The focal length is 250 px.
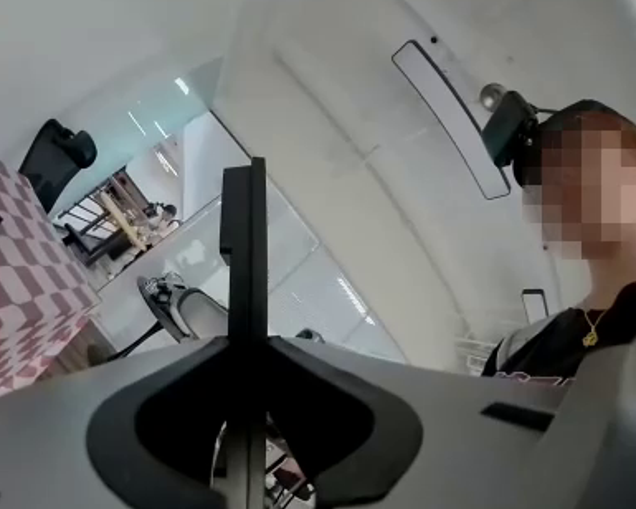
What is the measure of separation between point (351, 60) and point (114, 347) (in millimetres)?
3664

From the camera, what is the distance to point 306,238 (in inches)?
109.28

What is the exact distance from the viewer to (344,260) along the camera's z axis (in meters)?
2.898

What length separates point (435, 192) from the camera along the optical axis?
2.703 m

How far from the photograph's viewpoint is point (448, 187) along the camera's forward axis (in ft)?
8.370

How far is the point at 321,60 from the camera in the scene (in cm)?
222.7

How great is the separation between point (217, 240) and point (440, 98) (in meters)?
2.197

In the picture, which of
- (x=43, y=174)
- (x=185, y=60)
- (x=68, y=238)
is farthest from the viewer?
(x=185, y=60)

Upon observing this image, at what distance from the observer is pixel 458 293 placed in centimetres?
347.0

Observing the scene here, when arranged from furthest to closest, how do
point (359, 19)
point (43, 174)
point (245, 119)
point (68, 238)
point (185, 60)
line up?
1. point (245, 119)
2. point (359, 19)
3. point (185, 60)
4. point (68, 238)
5. point (43, 174)

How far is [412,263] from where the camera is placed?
3.340m

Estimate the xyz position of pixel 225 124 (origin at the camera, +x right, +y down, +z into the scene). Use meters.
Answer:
(-0.933, -1.382, 2.282)

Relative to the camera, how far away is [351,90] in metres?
2.345

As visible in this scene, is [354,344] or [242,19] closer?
[242,19]

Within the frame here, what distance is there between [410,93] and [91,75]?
8.285ft

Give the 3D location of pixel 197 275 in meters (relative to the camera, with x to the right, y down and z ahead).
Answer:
(-1.147, 0.228, 2.229)

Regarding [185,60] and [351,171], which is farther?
[351,171]

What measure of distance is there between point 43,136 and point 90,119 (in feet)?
2.099

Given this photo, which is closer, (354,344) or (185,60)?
(185,60)

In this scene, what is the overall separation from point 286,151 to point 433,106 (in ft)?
5.312

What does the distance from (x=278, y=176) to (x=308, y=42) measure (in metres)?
1.519

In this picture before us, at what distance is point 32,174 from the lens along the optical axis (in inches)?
25.89

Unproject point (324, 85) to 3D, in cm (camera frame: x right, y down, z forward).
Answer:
(16.5, -188.1, 246.5)
